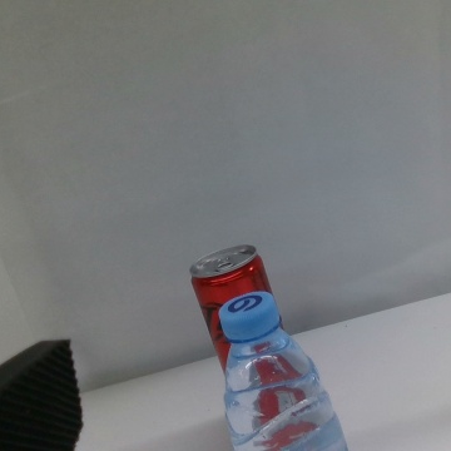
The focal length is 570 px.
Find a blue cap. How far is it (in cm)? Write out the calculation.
Location: (249, 313)
Edges: (221, 325), (276, 307)
Span in the image = √((276 - 221)² + (325 - 307)²) = 58 px
Physical span ≈ 3.0 cm
Depth = focal length × physical span / span in the image = 570 × 3.0 / 58 = 29.5 cm
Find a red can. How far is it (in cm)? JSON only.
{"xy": [227, 271], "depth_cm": 41.8}
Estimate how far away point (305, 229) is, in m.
0.614
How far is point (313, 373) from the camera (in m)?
0.310
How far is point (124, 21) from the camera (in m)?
0.534
